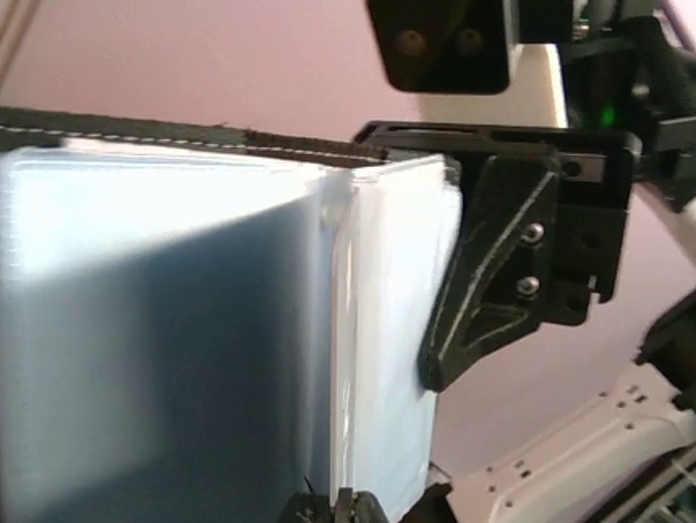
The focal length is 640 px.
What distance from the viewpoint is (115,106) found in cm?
83.6

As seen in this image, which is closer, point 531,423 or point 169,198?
point 169,198

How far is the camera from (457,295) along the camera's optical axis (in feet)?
0.598

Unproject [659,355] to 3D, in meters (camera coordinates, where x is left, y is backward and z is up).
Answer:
(-0.236, -0.481, -0.071)

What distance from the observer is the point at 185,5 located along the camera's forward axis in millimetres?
789

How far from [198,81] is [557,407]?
0.616 m

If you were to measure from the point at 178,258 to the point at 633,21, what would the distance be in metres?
0.249

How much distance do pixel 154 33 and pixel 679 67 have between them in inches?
26.78

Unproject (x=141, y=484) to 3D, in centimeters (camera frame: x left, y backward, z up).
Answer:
(3.3, -9.8, -3.6)

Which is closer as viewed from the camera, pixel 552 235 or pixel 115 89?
pixel 552 235

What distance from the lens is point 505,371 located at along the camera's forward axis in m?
0.813

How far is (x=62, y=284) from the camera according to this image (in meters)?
0.084

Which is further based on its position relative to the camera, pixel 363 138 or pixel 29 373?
pixel 363 138

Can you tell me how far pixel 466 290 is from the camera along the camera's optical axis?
0.183 m

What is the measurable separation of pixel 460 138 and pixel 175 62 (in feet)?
2.201

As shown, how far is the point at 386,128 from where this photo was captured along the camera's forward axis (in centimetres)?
23.8

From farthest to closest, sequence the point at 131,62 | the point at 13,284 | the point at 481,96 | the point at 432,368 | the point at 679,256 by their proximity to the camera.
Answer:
the point at 131,62 → the point at 679,256 → the point at 481,96 → the point at 432,368 → the point at 13,284

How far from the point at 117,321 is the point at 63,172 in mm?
23

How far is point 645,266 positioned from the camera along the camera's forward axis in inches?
28.96

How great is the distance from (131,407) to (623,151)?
18.0 centimetres

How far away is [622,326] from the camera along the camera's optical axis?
75.8cm

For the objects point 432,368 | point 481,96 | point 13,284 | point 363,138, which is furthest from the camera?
point 363,138

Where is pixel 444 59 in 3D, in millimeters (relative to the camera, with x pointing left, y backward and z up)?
(-30, -202, 63)
